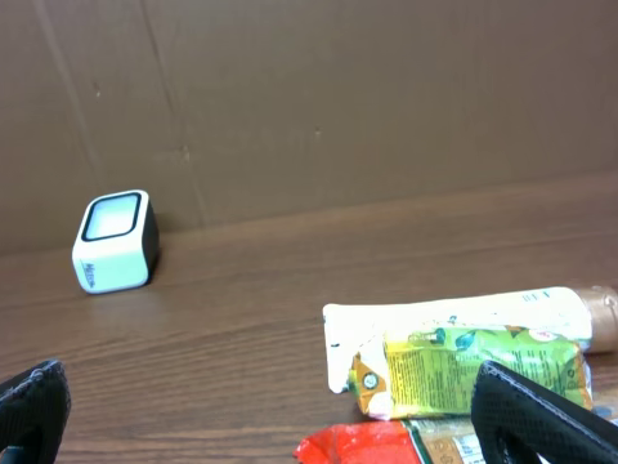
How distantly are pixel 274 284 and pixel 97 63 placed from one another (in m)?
0.383

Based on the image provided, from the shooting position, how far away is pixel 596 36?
537mm

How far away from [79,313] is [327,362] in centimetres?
31.2

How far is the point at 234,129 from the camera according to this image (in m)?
0.577

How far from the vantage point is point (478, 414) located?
97 mm

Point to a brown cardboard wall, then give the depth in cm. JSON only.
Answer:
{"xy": [376, 89], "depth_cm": 55.8}

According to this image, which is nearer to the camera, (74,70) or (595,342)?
(595,342)

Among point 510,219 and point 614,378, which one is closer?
point 614,378

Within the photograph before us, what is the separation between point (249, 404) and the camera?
1.059 feet

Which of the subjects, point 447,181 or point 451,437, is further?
point 447,181

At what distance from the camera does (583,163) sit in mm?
608

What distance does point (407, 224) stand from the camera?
1.807ft

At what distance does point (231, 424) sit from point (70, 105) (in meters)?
0.495

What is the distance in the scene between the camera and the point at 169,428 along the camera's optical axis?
1.015ft

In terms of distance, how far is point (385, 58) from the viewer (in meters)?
0.541

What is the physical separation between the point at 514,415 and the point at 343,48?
1.723ft

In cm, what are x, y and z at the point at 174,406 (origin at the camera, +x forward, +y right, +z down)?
(32.8, -10.9, 14.1)

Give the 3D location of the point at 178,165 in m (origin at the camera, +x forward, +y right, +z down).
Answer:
(0.599, -0.193, -0.098)

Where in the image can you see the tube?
(465, 313)
